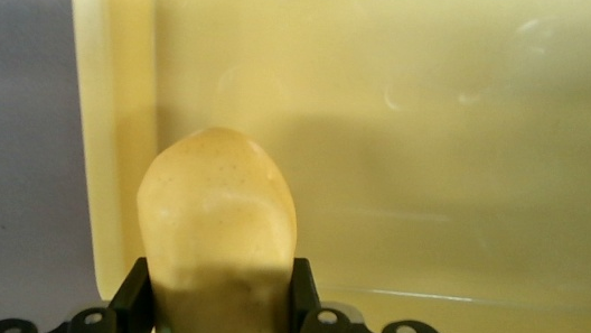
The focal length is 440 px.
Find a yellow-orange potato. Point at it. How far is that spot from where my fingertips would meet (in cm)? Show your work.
Where the fingertips would meet: at (222, 300), depth ~ 16.4 cm
Yellow-orange potato: at (216, 233), depth ~ 13.2 cm
Ahead = object depth - fingertip depth = 13.2 - 16.4 = -3.2 cm
Right of the fingertips ~ 0.0 cm
Down from the fingertips ~ -3.2 cm
Straight-line distance = sqrt(ahead**2 + right**2 + down**2) = sqrt((-3.2)**2 + 0.0**2 + (-3.2)**2) = 4.5 cm
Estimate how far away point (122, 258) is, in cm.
22.7
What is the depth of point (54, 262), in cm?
25.7
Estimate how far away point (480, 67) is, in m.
0.20
